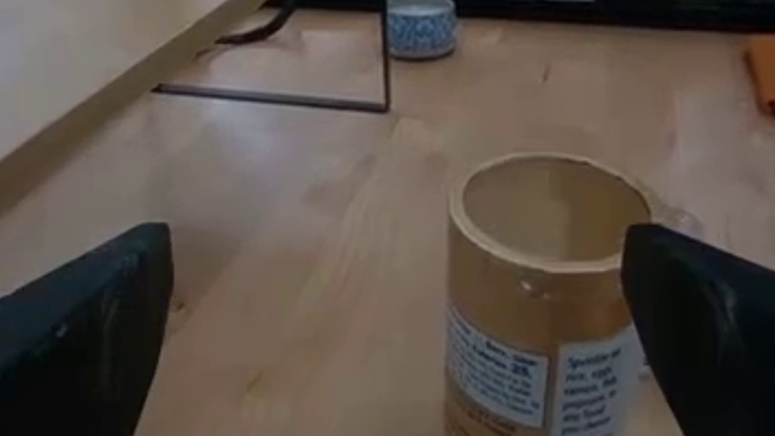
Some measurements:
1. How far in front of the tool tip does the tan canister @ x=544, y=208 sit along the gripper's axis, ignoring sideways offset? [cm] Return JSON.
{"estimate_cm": 10.3}
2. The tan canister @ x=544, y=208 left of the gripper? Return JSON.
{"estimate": false}
